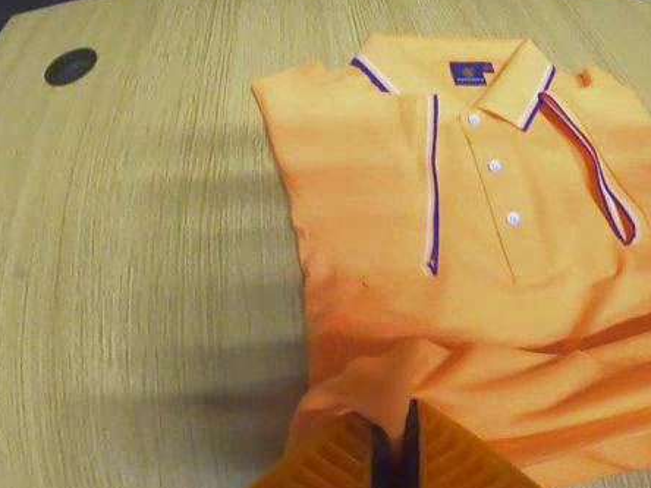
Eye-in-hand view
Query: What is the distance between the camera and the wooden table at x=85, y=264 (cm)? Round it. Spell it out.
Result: twenty-nine centimetres
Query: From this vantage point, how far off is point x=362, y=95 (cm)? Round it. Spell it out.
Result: thirty-five centimetres
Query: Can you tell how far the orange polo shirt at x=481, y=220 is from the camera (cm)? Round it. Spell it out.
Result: thirty centimetres
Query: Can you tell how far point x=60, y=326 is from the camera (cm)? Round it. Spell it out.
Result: twenty-six centimetres
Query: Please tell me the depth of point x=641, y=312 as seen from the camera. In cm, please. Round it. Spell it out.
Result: twenty-five centimetres
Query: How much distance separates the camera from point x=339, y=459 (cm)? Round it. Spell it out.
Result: eleven centimetres
